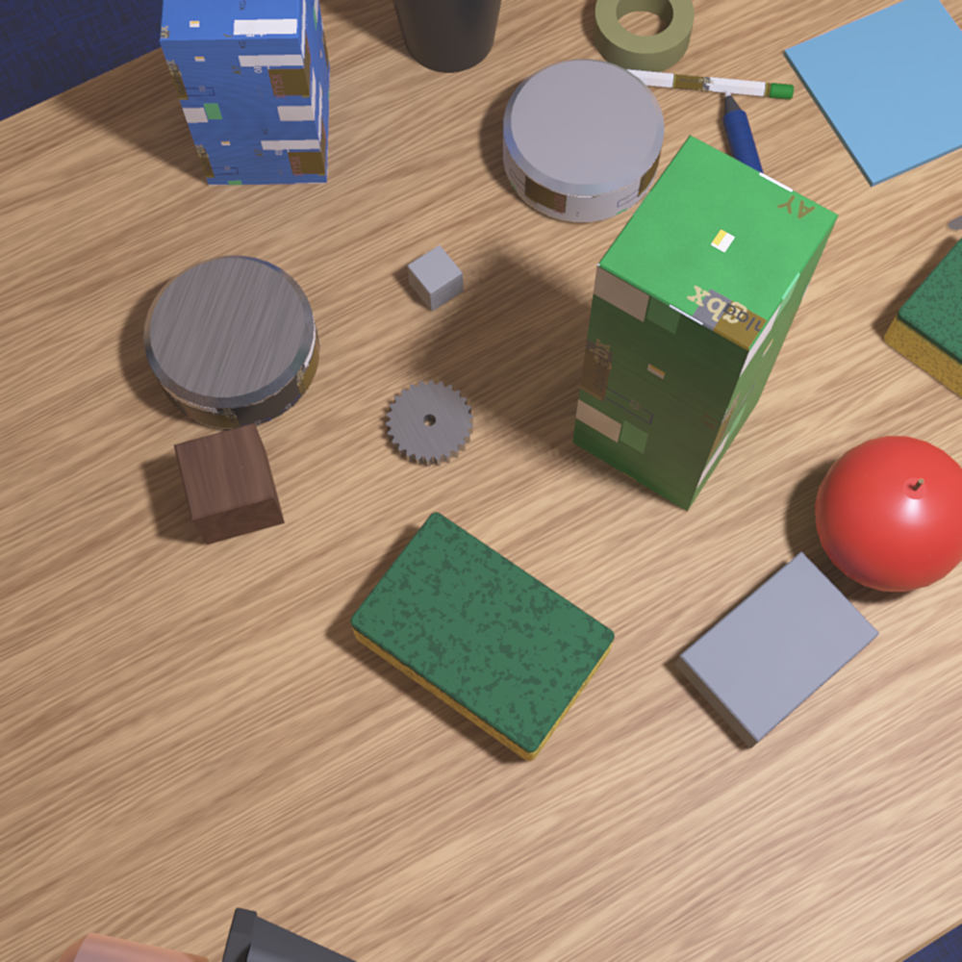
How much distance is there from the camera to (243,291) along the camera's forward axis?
0.72 metres

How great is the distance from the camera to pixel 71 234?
0.77m

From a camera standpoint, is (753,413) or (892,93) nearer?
(753,413)

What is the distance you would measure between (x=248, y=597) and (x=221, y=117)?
24.2 cm

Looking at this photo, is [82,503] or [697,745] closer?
[697,745]

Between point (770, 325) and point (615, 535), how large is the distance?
0.593 ft

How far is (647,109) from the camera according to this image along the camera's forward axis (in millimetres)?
755

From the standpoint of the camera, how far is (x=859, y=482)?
65.2 cm

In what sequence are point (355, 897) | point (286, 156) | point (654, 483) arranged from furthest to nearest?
point (286, 156), point (654, 483), point (355, 897)

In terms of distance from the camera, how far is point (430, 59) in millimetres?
794

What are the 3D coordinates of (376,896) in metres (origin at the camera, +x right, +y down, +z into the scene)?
(-0.047, 0.188, 0.650)

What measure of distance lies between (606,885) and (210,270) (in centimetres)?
35.6

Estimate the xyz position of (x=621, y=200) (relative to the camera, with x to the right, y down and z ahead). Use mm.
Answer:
(74, -148, 755)

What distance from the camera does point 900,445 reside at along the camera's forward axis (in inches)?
25.92

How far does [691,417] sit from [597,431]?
83mm

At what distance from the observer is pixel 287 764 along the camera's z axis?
0.67 m

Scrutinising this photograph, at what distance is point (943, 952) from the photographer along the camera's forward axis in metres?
1.40
